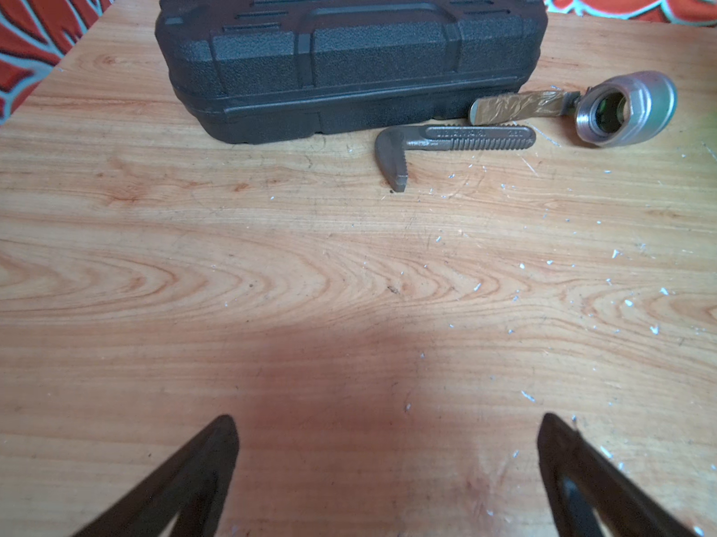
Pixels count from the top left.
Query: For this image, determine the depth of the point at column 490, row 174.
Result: Approx. 0.210 m
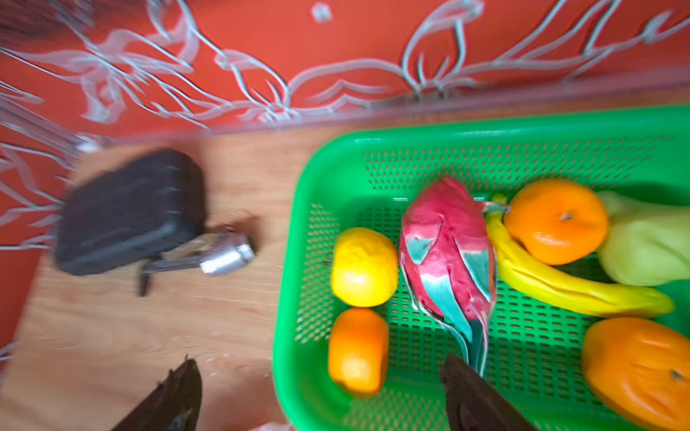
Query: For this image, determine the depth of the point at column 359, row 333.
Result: Approx. 0.260 m
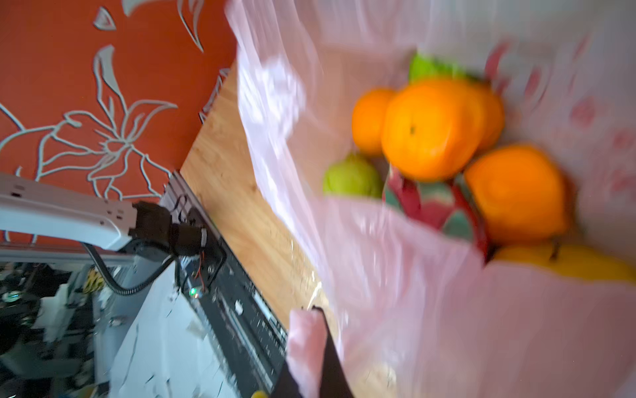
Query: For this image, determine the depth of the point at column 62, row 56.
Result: Approx. 0.451 m
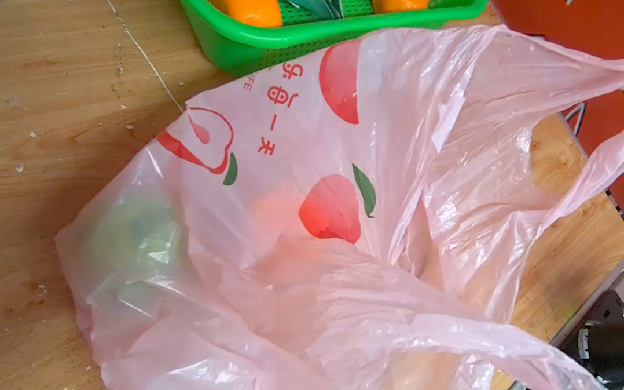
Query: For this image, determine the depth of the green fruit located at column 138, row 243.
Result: Approx. 0.261 m
